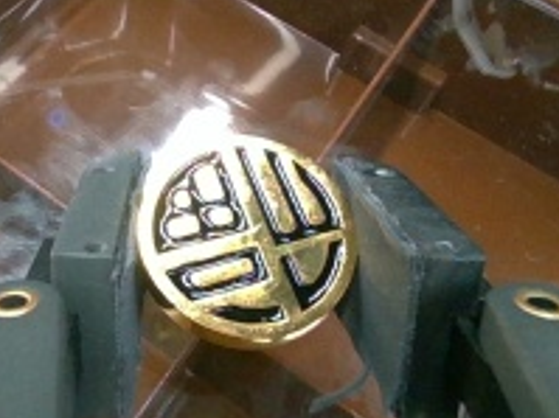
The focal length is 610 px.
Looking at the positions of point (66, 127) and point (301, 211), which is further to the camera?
point (66, 127)

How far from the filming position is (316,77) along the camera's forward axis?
0.222 metres

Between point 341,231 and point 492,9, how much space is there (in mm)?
123

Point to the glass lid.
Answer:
(54, 88)

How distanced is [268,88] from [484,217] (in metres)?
0.083

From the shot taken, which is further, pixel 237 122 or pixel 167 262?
pixel 237 122

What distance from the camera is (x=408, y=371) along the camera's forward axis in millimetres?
81

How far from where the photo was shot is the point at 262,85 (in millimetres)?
216

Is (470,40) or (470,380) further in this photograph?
(470,40)

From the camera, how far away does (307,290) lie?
0.090 m

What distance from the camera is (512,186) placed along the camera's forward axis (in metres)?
0.217

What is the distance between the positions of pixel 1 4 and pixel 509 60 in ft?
0.550

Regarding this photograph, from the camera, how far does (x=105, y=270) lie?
0.072 m

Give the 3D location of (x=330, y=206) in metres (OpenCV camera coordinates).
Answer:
(0.007, -0.001, 0.097)

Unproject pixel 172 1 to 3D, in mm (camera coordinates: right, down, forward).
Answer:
(-40, -79, 224)

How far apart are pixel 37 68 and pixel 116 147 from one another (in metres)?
0.042

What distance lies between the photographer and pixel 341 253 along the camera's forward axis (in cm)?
9.3

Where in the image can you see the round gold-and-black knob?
(242, 237)

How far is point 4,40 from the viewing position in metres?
0.200
